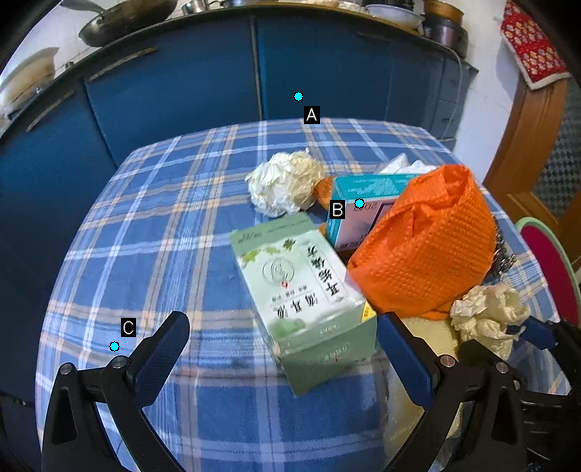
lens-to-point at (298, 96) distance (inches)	19.0
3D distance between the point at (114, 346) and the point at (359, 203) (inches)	7.5
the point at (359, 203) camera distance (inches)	4.2
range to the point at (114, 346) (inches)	4.7
